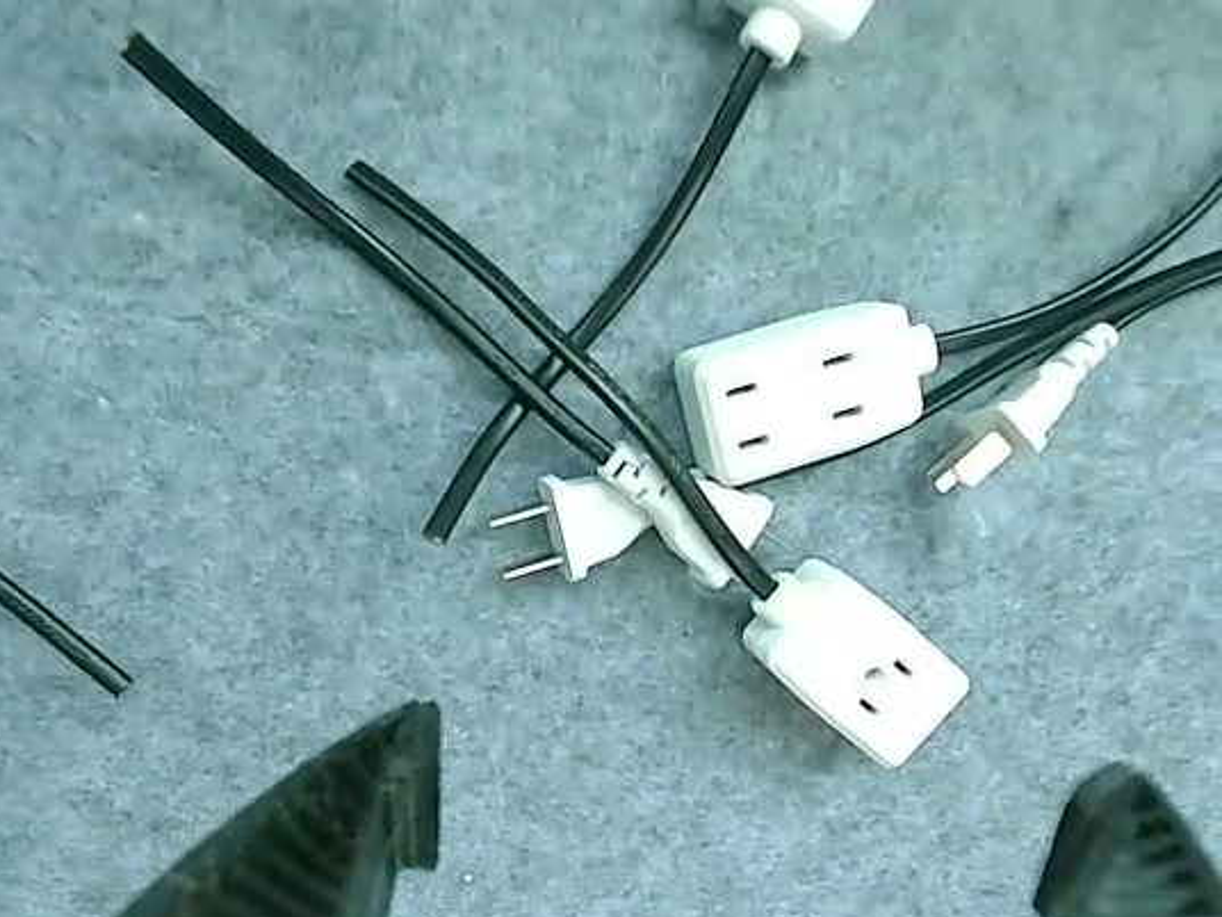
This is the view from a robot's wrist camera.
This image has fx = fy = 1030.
<question>From this photo, how wide is the white plug at pixel [803, 388], in millimetres?</question>
<answer>Maybe 31 mm.</answer>
<question>Quick question, how long is the white plug at pixel [803, 388], in millimetres?</question>
<answer>Roughly 56 mm.</answer>
<question>I'd like the distance from the camera to the white plug at pixel [803, 388]. I need it in millimetres.</question>
<answer>Maybe 223 mm.</answer>
